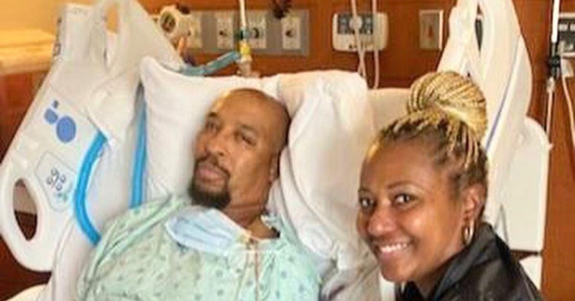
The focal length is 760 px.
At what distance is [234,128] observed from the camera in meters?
1.74

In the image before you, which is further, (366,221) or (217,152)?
(217,152)

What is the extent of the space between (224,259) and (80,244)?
1.37 ft

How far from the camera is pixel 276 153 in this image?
1.76 metres

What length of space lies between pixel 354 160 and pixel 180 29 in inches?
43.3

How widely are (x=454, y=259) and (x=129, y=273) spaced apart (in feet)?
2.55

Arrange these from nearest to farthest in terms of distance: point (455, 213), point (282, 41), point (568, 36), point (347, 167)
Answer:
point (455, 213), point (347, 167), point (568, 36), point (282, 41)

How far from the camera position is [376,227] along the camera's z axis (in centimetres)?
120

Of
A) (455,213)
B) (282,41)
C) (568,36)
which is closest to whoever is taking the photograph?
(455,213)

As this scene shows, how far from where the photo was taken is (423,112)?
1.21 m

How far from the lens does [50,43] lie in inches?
110

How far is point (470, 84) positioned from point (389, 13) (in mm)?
1098

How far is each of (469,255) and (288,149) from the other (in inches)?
24.2

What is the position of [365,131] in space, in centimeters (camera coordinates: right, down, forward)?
(16, -4, 158)

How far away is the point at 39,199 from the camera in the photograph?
177cm

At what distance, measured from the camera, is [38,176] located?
1768 mm

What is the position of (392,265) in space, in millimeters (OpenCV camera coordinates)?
(169, 184, 1219)

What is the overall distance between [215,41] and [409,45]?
704 mm

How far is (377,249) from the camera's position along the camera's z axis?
4.03ft

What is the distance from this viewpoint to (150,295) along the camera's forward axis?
161cm

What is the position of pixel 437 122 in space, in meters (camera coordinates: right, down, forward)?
(0.23, -0.04, 1.17)

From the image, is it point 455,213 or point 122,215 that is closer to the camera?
point 455,213

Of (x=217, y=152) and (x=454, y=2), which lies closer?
(x=217, y=152)
